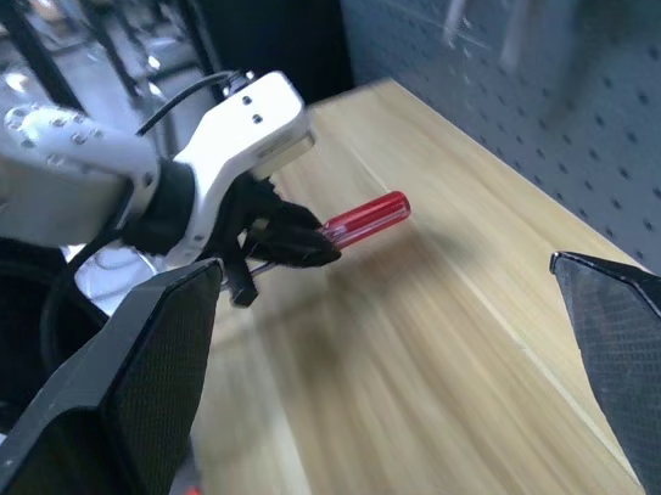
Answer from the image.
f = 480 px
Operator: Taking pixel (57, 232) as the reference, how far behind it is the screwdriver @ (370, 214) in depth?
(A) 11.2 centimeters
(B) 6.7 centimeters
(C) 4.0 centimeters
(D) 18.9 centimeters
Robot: A
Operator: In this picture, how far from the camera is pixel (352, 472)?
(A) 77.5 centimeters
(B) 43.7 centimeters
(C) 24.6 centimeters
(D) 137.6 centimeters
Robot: C
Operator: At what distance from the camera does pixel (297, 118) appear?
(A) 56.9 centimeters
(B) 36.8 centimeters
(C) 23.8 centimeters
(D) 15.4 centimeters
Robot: C
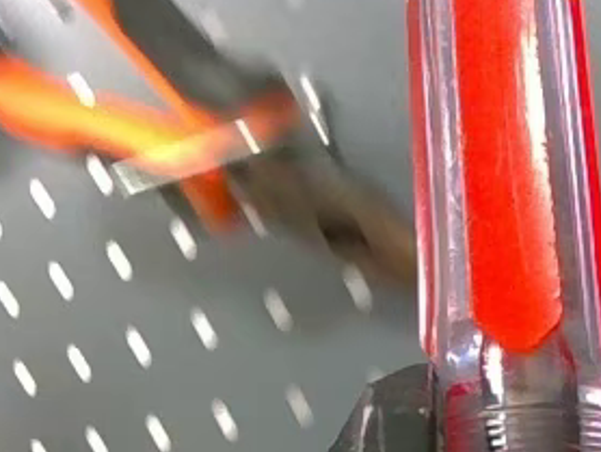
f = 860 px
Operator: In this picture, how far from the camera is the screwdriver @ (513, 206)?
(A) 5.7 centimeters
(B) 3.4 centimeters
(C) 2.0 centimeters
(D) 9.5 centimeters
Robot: D
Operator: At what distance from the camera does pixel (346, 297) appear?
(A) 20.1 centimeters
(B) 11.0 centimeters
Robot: A
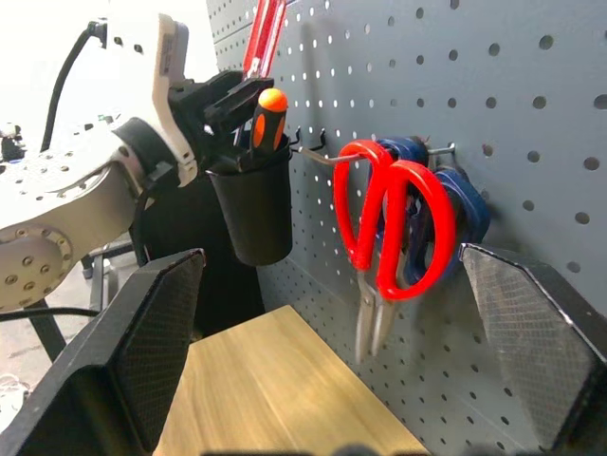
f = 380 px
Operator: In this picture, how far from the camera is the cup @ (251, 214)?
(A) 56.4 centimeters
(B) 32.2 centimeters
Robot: B
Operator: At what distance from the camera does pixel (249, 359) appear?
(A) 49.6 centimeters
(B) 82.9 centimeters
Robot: A
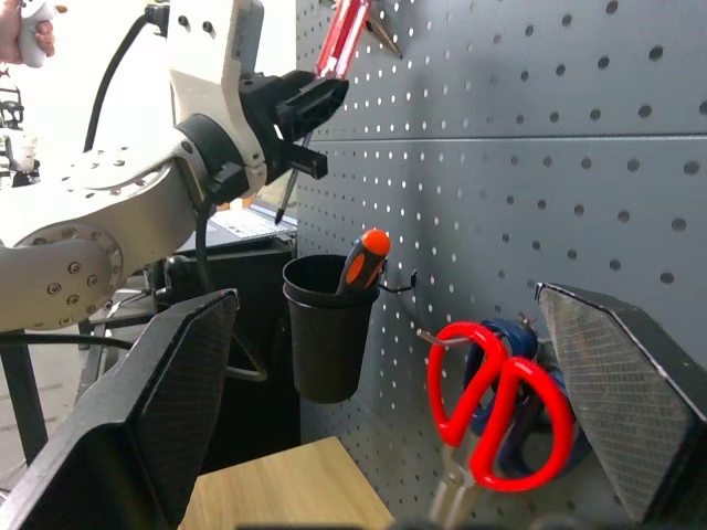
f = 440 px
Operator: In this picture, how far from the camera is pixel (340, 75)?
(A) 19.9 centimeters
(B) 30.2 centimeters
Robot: B
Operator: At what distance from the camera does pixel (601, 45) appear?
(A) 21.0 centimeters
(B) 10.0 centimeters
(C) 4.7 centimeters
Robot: A
